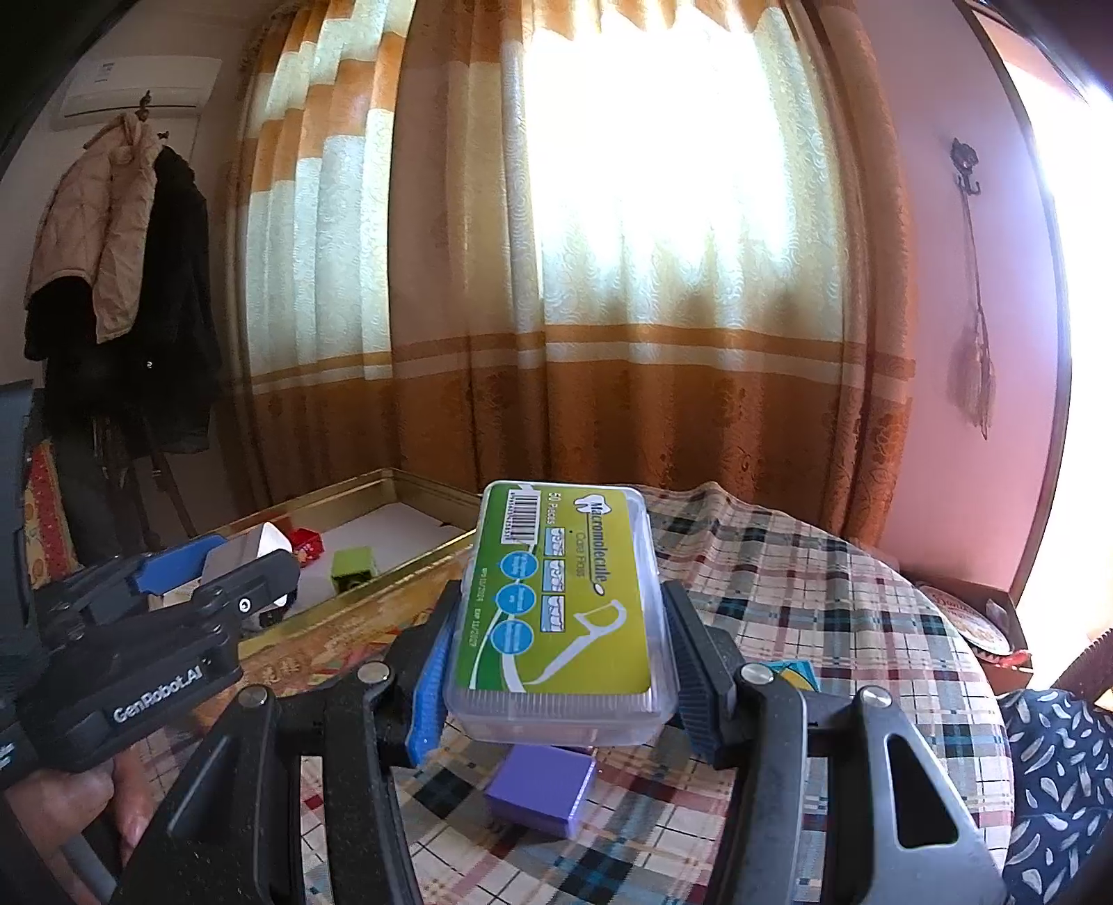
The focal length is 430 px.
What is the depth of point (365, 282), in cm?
85.9
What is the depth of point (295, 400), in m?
1.120
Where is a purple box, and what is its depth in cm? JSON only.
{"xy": [539, 787], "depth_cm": 14.7}
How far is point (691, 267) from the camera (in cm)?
63.7
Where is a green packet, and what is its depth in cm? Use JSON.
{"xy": [562, 636], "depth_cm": 9.3}
